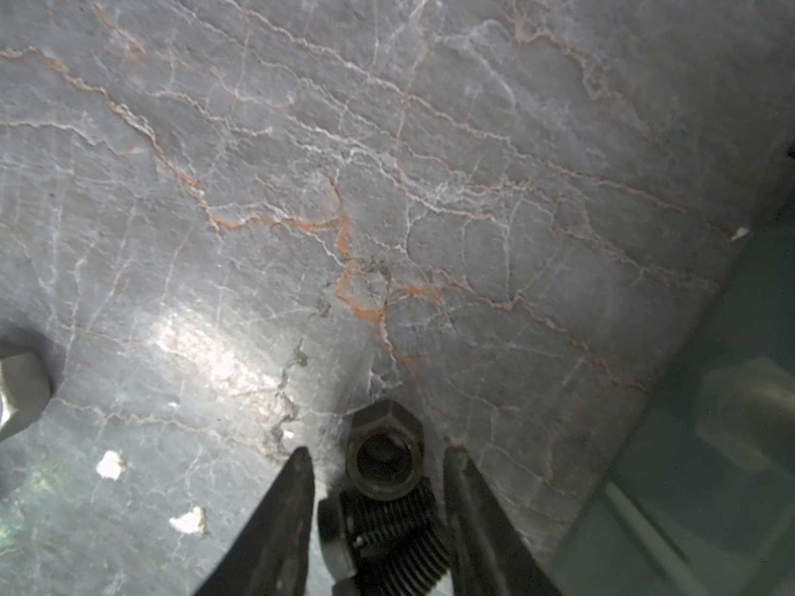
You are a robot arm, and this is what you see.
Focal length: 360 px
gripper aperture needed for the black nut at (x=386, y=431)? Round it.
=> From the image, the width of the black nut at (x=386, y=431) is estimated at 2 cm.
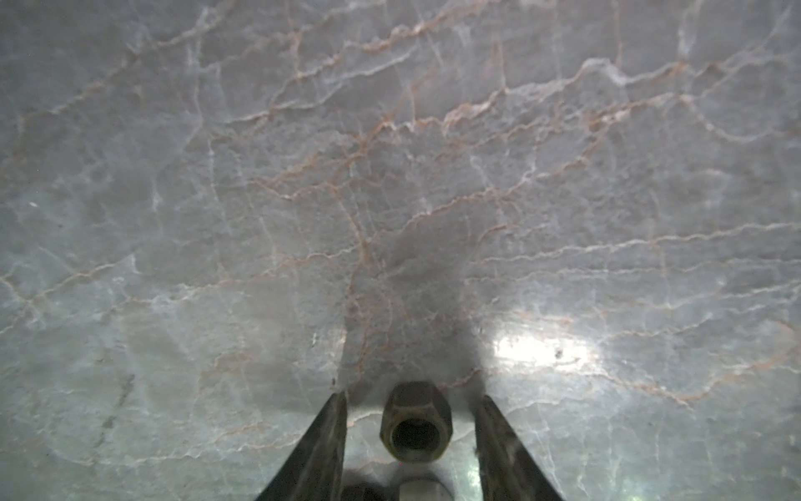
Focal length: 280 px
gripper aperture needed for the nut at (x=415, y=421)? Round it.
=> From the image, the width of the nut at (x=415, y=421) is estimated at 2 cm.
